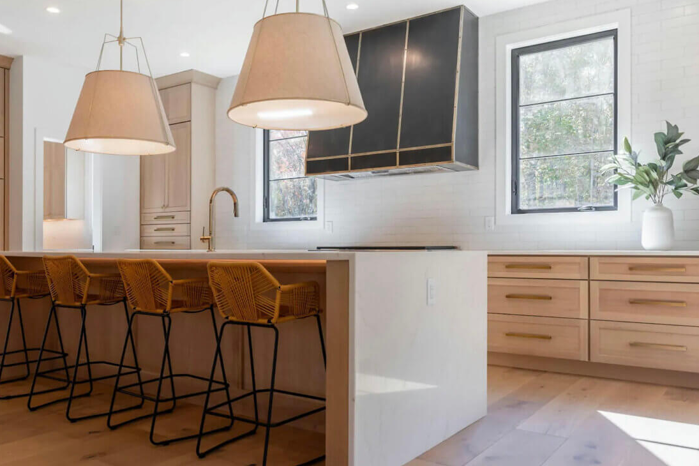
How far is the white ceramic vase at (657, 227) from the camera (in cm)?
391.4
